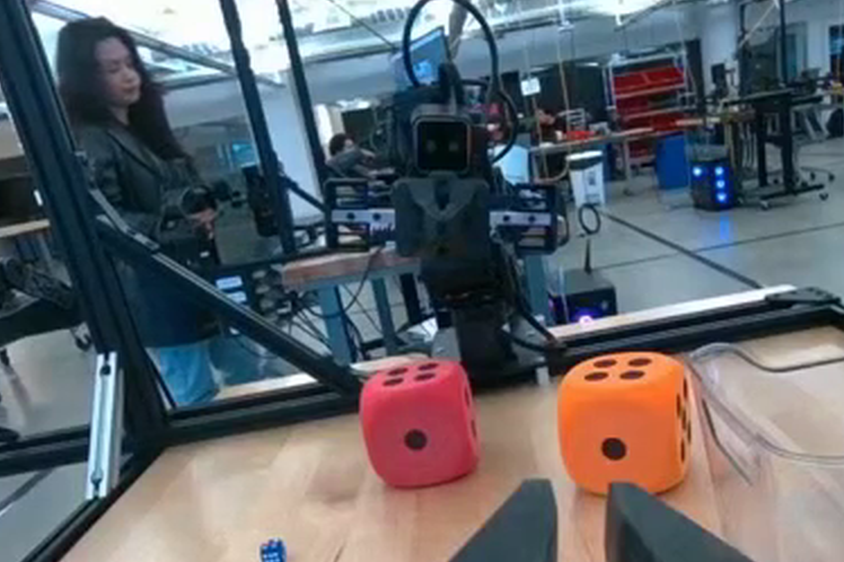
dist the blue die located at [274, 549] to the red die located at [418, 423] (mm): 136
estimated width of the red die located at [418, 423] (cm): 8.2
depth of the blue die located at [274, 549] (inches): 19.8
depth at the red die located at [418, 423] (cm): 55.4
